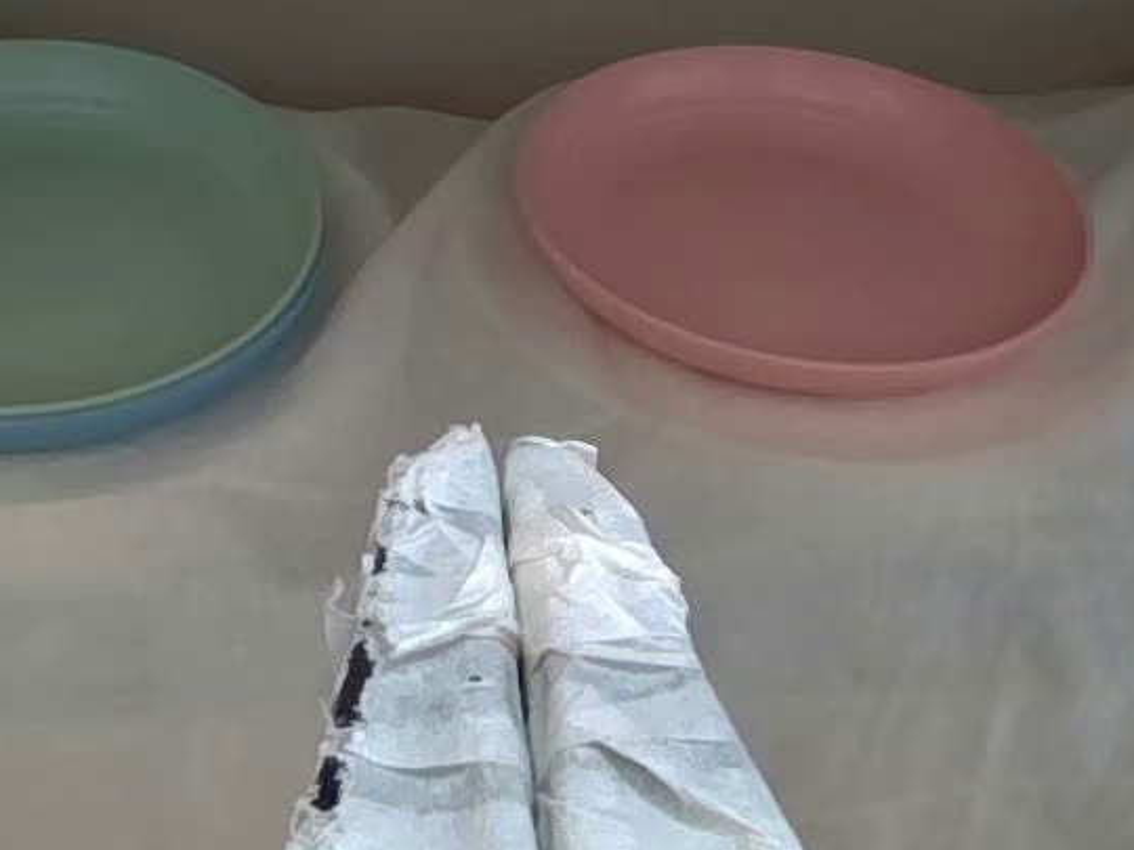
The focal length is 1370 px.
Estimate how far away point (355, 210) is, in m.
0.506
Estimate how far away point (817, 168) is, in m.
0.523
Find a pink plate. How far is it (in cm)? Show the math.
Position in the image: (796, 217)
Edges: (517, 180), (1087, 261)
Apparent size = sqrt((1087 - 517)^2 + (261 - 180)^2) = 576 px
Real size: about 19.6 cm
Depth = focal length * real size / apparent size = 1370 * 19.6 / 576 = 46.6 cm
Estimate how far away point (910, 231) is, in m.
0.488
